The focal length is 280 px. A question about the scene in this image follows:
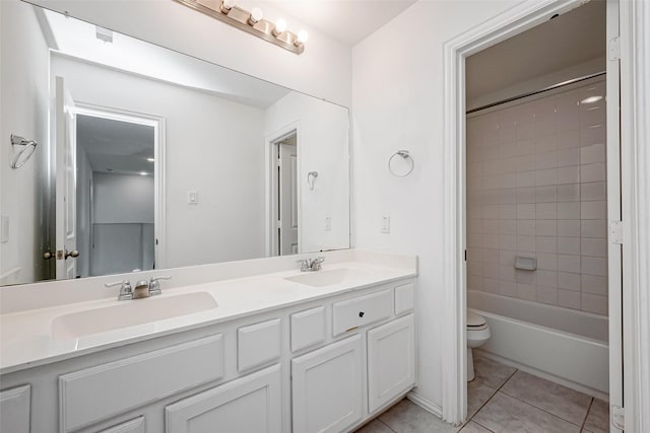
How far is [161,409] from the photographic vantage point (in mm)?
867

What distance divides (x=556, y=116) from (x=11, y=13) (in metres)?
3.37

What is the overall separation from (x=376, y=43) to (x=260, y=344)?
203 centimetres

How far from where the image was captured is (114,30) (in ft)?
4.09

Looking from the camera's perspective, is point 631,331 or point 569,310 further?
point 569,310

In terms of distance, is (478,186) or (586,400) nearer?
(586,400)

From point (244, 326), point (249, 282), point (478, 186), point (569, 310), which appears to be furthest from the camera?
point (478, 186)

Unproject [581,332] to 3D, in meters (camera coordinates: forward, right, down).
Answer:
(2.18, 2.02, 0.91)

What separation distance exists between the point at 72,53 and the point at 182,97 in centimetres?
43

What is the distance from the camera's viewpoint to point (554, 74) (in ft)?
7.65

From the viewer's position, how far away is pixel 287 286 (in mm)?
1396

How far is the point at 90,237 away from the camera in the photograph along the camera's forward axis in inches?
47.7

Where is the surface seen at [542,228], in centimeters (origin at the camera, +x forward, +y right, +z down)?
(242, 191, 11)

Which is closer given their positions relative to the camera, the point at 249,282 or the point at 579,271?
the point at 249,282

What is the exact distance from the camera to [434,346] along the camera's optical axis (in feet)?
5.31

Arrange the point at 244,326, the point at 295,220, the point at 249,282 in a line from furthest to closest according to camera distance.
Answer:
the point at 295,220
the point at 249,282
the point at 244,326

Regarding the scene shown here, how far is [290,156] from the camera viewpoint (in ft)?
6.17

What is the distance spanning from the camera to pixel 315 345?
123cm

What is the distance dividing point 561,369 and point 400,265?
135 centimetres

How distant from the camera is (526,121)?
251 cm

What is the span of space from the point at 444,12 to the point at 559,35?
943 mm

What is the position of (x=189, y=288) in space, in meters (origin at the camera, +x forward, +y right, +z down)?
(1.37, -0.67, 0.36)

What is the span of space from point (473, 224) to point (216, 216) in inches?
100
